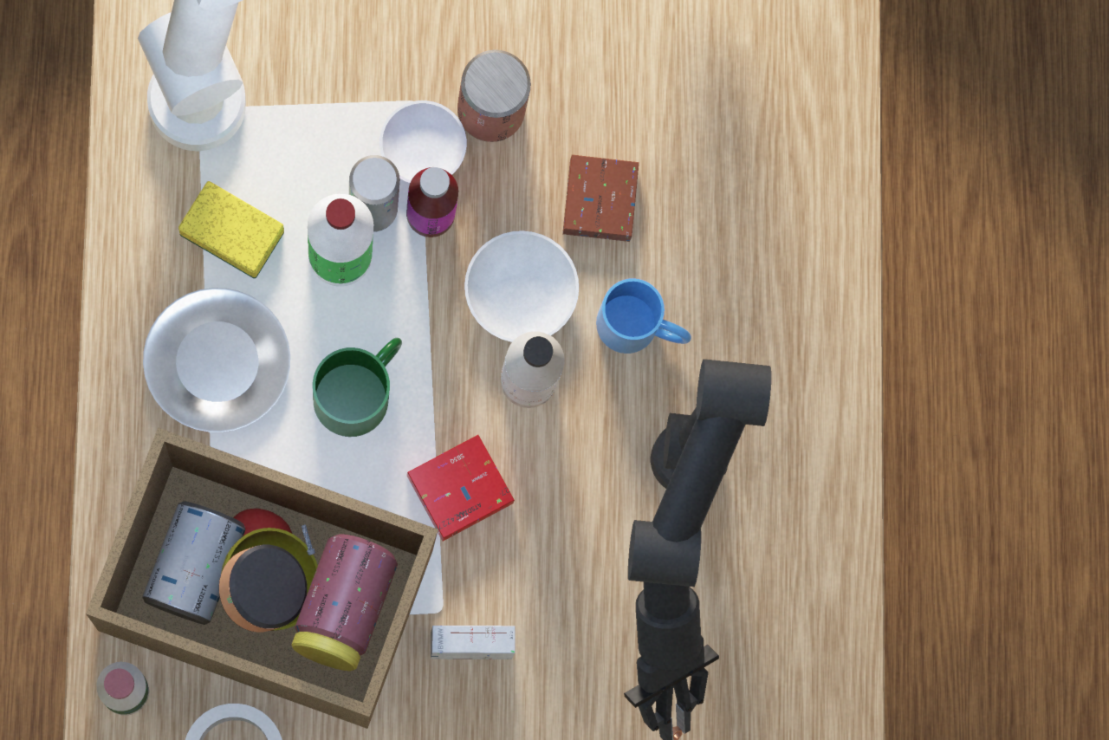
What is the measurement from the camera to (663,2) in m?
3.47

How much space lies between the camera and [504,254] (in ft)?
11.14

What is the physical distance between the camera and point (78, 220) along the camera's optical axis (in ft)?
13.19

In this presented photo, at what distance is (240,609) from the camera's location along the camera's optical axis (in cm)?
313.7

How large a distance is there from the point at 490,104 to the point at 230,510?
50.9cm

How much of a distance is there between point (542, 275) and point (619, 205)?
0.366ft

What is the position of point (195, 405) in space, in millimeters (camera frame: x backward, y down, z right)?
(-3342, 38, -380)

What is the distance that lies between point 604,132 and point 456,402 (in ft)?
1.12

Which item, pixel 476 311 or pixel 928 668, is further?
pixel 928 668

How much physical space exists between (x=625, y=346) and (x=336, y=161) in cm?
37.3

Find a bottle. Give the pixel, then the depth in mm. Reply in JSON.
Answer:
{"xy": [122, 688], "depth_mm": 3192}

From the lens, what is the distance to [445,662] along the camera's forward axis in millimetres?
3322

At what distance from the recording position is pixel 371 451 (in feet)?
11.01

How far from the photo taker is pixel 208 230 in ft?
11.00

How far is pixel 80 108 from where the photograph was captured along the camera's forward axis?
13.281 feet

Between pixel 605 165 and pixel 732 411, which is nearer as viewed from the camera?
pixel 732 411

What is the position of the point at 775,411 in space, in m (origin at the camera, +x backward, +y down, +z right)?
(-3.396, 0.044, 0.238)
